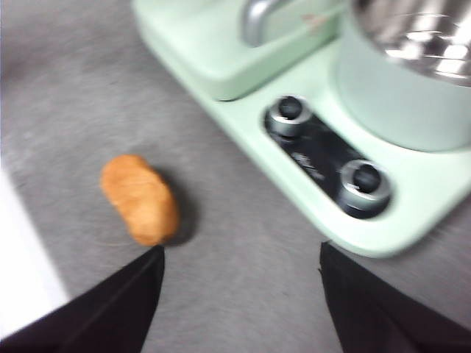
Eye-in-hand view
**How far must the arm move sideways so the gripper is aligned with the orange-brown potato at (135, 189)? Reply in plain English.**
Taken left-right from the claw, the orange-brown potato at (135, 189) is located 0.094 m left.

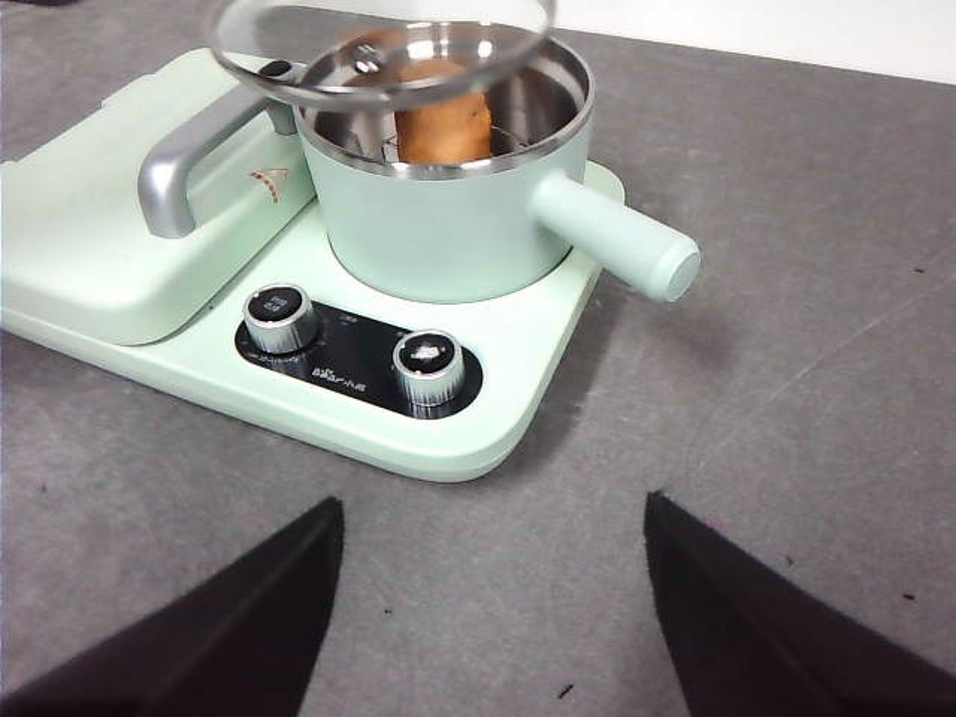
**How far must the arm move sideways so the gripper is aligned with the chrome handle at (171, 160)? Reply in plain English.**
Taken left-right from the claw, the chrome handle at (171, 160) is located 0.160 m left.

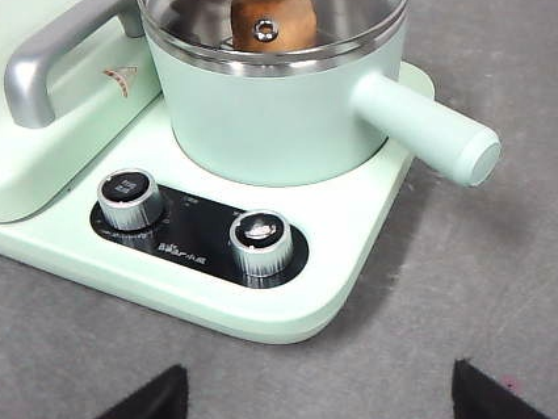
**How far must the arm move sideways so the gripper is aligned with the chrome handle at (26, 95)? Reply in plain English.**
Taken left-right from the claw, the chrome handle at (26, 95) is located 0.166 m left.

